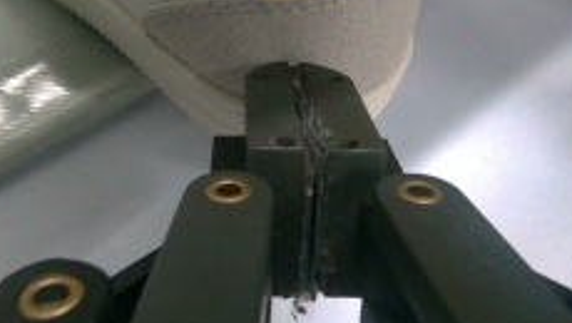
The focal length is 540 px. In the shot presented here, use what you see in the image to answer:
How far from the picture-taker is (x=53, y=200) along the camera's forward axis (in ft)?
0.440

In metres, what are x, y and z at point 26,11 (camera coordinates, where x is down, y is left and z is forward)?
(-0.043, 0.074, 0.147)

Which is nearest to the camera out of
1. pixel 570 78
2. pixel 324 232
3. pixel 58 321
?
pixel 58 321

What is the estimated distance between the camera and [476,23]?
191 millimetres

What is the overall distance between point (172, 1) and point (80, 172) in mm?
54

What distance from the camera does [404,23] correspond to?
105mm

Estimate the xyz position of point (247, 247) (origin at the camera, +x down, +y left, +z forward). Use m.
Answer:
(0.010, 0.005, 0.065)

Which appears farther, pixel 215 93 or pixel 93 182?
pixel 93 182

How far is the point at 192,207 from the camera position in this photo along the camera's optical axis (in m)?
0.072

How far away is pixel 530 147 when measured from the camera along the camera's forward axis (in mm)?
179

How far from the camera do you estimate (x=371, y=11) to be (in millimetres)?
101

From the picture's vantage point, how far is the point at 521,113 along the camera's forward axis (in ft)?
0.601

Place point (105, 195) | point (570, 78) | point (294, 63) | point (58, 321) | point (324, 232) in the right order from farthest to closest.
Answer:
point (570, 78), point (105, 195), point (294, 63), point (324, 232), point (58, 321)

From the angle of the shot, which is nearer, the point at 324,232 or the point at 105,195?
the point at 324,232

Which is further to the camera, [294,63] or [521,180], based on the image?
[521,180]

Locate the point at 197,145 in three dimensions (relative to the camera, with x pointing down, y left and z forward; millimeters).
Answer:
(-5, 25, 149)

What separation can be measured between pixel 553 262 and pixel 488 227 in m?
0.112

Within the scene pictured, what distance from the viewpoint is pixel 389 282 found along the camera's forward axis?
0.078m

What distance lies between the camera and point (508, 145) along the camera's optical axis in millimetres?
177

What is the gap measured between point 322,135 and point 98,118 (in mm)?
82

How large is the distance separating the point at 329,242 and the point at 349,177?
1.1 cm

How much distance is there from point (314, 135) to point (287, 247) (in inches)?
0.70

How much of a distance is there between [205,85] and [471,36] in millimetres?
113
